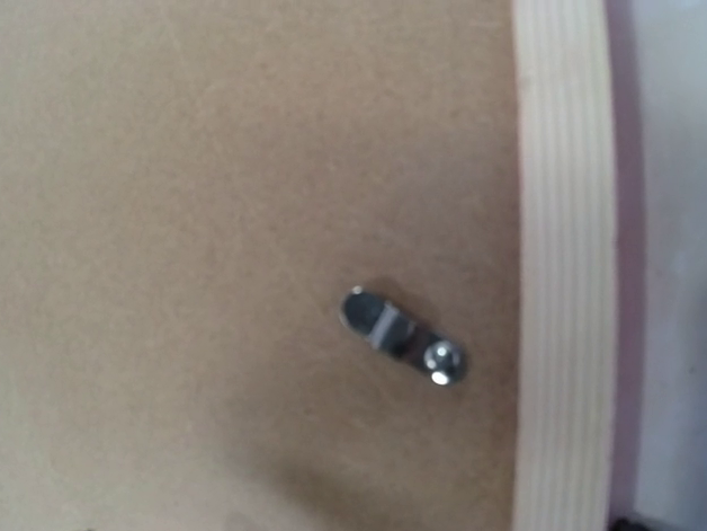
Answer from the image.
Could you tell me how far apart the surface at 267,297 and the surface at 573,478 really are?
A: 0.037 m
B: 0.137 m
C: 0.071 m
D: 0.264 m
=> C
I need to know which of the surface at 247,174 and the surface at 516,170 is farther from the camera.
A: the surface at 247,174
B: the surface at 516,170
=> A
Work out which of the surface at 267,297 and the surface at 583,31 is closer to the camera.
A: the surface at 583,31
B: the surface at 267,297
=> A
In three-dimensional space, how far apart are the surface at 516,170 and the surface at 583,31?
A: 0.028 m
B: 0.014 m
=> A
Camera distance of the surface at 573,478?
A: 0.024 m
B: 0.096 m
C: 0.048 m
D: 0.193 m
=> B
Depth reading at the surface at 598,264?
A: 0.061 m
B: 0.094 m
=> B
